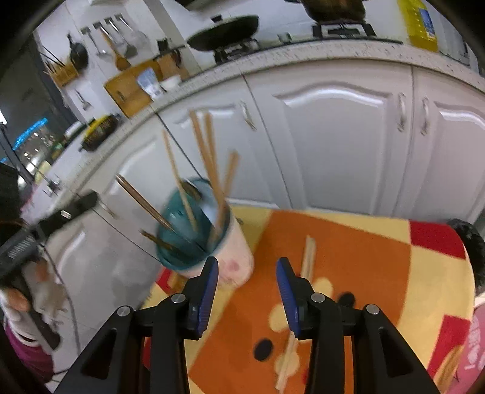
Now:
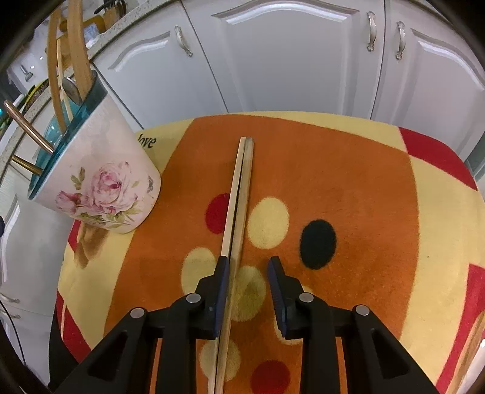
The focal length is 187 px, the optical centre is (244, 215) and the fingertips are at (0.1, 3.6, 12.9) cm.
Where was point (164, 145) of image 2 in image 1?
[251, 230]
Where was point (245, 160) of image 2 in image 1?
[311, 255]
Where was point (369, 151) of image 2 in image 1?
[384, 246]
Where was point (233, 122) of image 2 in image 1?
[301, 221]
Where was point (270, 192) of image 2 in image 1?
[323, 274]
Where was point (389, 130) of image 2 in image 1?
[402, 225]
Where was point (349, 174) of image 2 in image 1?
[369, 264]
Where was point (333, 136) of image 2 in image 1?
[364, 235]
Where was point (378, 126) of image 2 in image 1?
[394, 223]
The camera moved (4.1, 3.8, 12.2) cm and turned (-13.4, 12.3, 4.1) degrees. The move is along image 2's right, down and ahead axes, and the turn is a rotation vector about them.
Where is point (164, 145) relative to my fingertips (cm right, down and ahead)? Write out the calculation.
Same point in image 1: (251, 230)
Lens distortion: too large to triangulate
Estimated depth ≈ 21.6 cm
Right of the camera ≈ -10.5 cm
Down from the camera ≈ -9.1 cm
From the fingertips = (right, down, depth) - fingertips = (-10.5, -9.1, 21.6) - (0.1, 3.6, 12.9) = (-10.6, -12.7, 8.7) cm
If I closed now, would that point be between the fingertips? no
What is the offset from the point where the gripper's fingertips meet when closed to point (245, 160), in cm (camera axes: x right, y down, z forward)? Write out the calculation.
Same point in image 1: (311, 255)
Lens distortion: too large to triangulate
Estimated depth ≈ 16.2 cm
Right of the camera = (x - centre x) * depth / focal length = (245 - 244) * 16.2 / 187 = 0.1 cm
Down from the camera = (y - centre y) * depth / focal length = (160 - 215) * 16.2 / 187 = -4.8 cm
From the fingertips = (right, down, depth) - fingertips = (0.1, -4.8, 16.2) - (0.1, 3.6, 12.9) = (0.0, -8.4, 3.3) cm
If I closed now, would that point be between the fingertips? no
